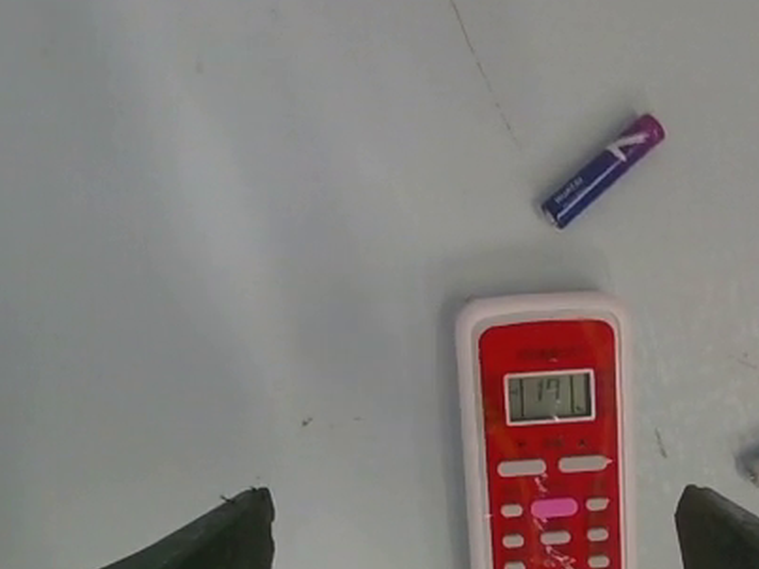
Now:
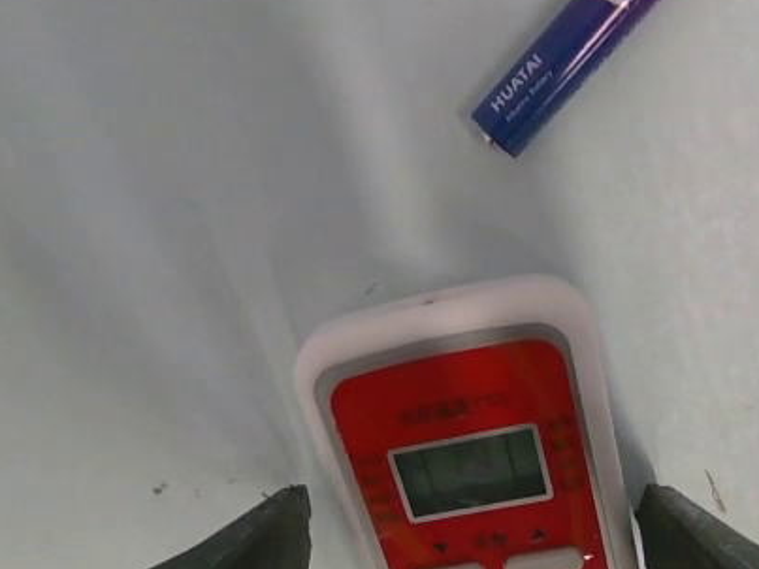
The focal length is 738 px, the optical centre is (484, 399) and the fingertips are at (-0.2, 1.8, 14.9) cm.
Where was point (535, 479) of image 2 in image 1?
[585, 405]
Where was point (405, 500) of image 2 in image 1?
[508, 409]
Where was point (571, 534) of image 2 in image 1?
[601, 444]
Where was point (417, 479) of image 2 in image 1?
[515, 397]
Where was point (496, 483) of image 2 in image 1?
[561, 405]
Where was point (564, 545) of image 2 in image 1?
[595, 452]
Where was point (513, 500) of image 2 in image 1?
[570, 417]
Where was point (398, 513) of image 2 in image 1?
[501, 417]
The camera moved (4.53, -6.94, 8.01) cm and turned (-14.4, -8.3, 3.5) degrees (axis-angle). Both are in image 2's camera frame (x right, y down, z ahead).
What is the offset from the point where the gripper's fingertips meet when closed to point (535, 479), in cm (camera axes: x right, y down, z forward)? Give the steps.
Match in image 1: (585, 405)
Lens distortion: small
Corrected for the turn = (585, 405) rotated by (14.4, 8.3, -3.5) degrees = (697, 203)
Parallax in y = 203 − 479 = -276 px
Pixels from centre = 203 − 399 = -196 px
Depth = (focal length × move down − pixels from centre × move ahead) / parallax = (738 × (-6.94) − (-196) × 8.01) / (-276) = (-5121.72 − (-1569.96)) / (-276) = -3551.76 / (-276) = 12.9 cm
Right of the camera = (x − centre x) × depth / focal length = (535 − 484) × 12.9 / 738 = 0.9 cm
Down from the camera = (y − centre y) × depth / focal length = (479 − 399) × 12.9 / 738 = 1.4 cm
Offset = (right, down, depth) − fingertips = (0.9, 1.4, 12.9) − (-0.2, 1.8, 14.9) = (1.1, -0.4, -2.0) cm
Between the fingers? no
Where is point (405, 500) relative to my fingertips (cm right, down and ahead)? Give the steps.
Match in image 1: (508, 409)
Lens distortion: small
Corrected for the turn = (508, 409) rotated by (14.4, 8.3, -3.5) degrees = (614, 214)
Parallax in y = 214 − 500 = -286 px
Pixels from centre = 214 − 399 = -185 px
Depth = (focal length × move down − pixels from centre × move ahead) / parallax = (738 × (-6.94) − (-185) × 8.01) / (-286) = (-5121.72 − (-1481.85)) / (-286) = -3639.87 / (-286) = 12.7 cm
Right of the camera = (x − centre x) × depth / focal length = (405 − 484) × 12.7 / 738 = -1.4 cm
Down from the camera = (y − centre y) × depth / focal length = (500 − 399) × 12.7 / 738 = 1.7 cm
Offset = (right, down, depth) − fingertips = (-1.4, 1.7, 12.7) − (-0.2, 1.8, 14.9) = (-1.2, -0.1, -2.2) cm
Between the fingers? maybe
